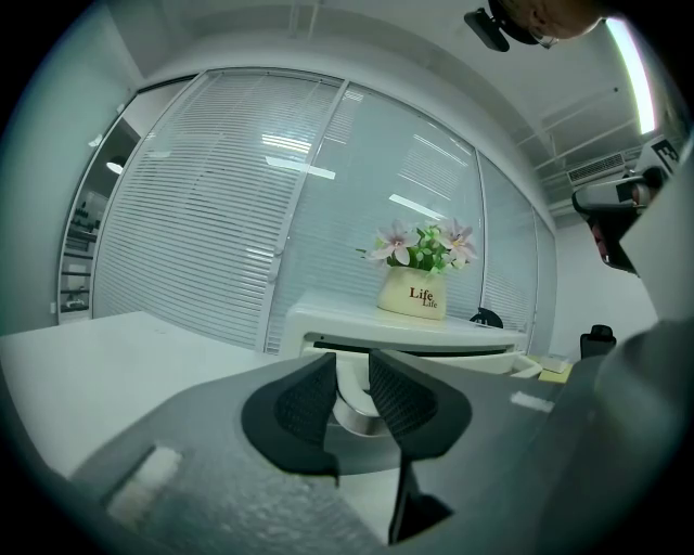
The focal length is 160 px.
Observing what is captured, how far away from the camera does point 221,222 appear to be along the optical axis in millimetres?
521

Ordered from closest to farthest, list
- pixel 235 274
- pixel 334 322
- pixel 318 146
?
1. pixel 334 322
2. pixel 235 274
3. pixel 318 146

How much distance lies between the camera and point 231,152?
1.746ft

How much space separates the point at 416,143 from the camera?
0.777 meters

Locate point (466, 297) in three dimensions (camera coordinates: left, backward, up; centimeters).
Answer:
(-65.0, -78.4, -13.7)

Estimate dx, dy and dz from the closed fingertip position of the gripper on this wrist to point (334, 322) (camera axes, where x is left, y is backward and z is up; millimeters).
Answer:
(20, -25, 11)

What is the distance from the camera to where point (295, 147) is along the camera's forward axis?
602 mm

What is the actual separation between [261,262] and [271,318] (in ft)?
0.672

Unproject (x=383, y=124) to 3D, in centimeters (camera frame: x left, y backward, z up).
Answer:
(-19.6, -73.0, 84.9)

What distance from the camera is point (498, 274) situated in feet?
2.867

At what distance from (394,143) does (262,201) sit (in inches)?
28.96

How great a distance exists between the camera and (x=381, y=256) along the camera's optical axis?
24.9cm

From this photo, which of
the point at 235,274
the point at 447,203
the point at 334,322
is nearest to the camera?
the point at 334,322

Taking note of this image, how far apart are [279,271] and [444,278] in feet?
1.700

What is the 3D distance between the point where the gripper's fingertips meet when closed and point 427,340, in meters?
0.087

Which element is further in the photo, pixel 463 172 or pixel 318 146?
pixel 463 172

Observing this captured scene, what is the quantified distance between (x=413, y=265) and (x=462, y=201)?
91.7cm

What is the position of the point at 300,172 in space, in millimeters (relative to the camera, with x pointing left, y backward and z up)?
(197, -599, 412)

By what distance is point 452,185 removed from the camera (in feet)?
2.675

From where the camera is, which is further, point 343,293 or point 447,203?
point 447,203

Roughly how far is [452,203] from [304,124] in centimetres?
89.2

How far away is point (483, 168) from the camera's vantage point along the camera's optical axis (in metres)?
0.933

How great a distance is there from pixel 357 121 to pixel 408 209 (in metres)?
0.562

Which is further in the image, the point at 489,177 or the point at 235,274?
the point at 489,177

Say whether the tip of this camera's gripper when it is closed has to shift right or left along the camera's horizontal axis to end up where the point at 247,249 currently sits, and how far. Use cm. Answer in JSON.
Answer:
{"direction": "left", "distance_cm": 38.0}

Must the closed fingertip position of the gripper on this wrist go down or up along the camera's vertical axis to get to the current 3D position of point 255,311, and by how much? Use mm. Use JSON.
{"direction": "down", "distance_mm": 88}

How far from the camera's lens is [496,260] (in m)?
0.873
